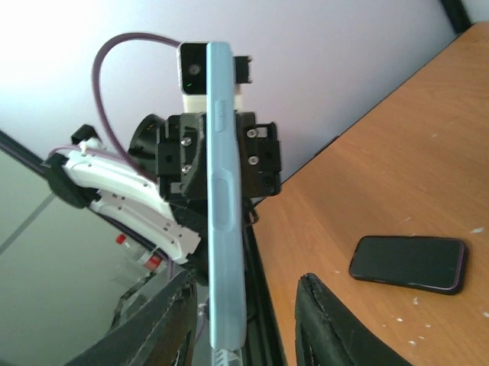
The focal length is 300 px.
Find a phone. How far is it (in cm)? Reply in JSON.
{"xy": [429, 263], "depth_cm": 38.3}
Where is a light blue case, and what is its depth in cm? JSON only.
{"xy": [226, 262], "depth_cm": 10.4}
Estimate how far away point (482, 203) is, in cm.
40.0
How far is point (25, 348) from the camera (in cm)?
123.4
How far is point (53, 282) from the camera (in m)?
1.109
